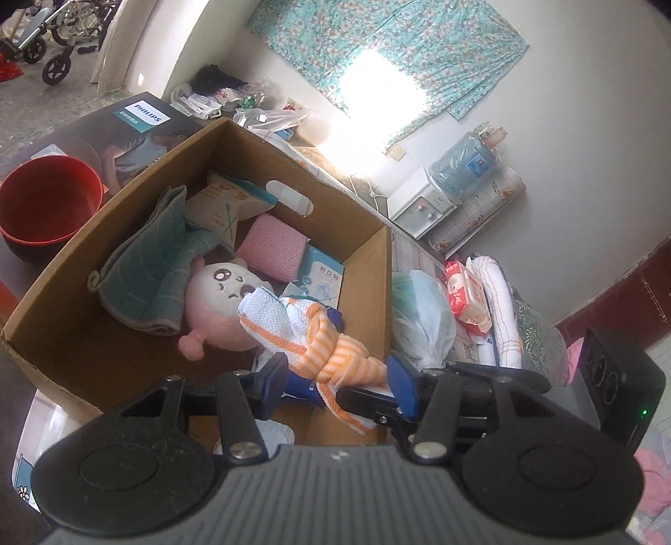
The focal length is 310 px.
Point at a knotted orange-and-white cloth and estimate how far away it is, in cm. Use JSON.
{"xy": [297, 328], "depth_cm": 20.2}
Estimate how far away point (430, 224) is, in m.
1.925
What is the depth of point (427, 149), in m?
1.816
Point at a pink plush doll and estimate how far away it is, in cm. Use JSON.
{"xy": [215, 290], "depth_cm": 27.2}
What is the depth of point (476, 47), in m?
1.282
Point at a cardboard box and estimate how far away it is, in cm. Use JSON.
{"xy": [84, 360], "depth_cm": 21.3}
